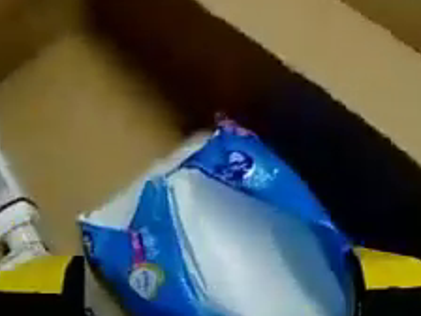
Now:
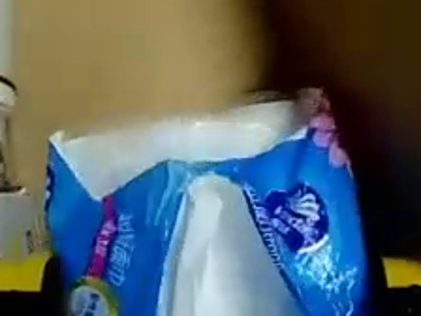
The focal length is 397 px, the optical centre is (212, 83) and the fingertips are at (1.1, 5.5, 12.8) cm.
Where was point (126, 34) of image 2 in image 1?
[91, 145]
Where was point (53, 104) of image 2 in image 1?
[65, 207]
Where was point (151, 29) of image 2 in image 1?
[104, 135]
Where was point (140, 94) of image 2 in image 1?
[115, 174]
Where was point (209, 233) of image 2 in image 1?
[187, 192]
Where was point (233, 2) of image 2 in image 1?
[146, 97]
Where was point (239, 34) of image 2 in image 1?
[158, 113]
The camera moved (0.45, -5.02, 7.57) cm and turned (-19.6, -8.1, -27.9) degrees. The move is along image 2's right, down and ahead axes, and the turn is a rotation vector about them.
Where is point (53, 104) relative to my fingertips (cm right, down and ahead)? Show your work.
Same point in image 1: (65, 207)
Lens distortion: significant, but it mostly cancels in the depth
With the camera's turn undone = (65, 207) rotated by (19.6, 8.1, 27.9) degrees = (120, 6)
Parallax in y = 6 - 104 = -98 px
Pixels from centre = 6 - 83 = -77 px
Depth = (focal length * move down - pixels from centre * move ahead) / parallax = (397 * (-5.02) - (-77) * 7.57) / (-98) = (-1992.94 - (-582.89)) / (-98) = -1410.05 / (-98) = 14.4 cm
Right of the camera: about -6.1 cm
Down from the camera: about 0.8 cm
Offset = (right, down, depth) - fingertips = (-6.1, 0.8, 14.4) - (1.1, 5.5, 12.8) = (-7.2, -4.7, 1.6) cm
Between the fingers? no
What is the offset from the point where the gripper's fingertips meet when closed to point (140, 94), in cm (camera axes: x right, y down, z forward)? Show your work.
Same point in image 1: (115, 174)
Lens distortion: small
With the camera's turn undone = (115, 174) rotated by (19.6, 8.1, 27.9) degrees = (173, 0)
Parallax in y = 0 - 94 = -94 px
Pixels from centre = 0 - 83 = -83 px
Depth = (focal length * move down - pixels from centre * move ahead) / parallax = (397 * (-5.02) - (-83) * 7.57) / (-94) = (-1992.94 - (-628.31)) / (-94) = -1364.63 / (-94) = 14.5 cm
Right of the camera = (x - centre x) * depth / focal length = (140 - 212) * 14.5 / 397 = -2.6 cm
Down from the camera = (y - centre y) * depth / focal length = (94 - 83) * 14.5 / 397 = 0.4 cm
Offset = (right, down, depth) - fingertips = (-2.6, 0.4, 14.5) - (1.1, 5.5, 12.8) = (-3.7, -5.1, 1.7) cm
Between the fingers? no
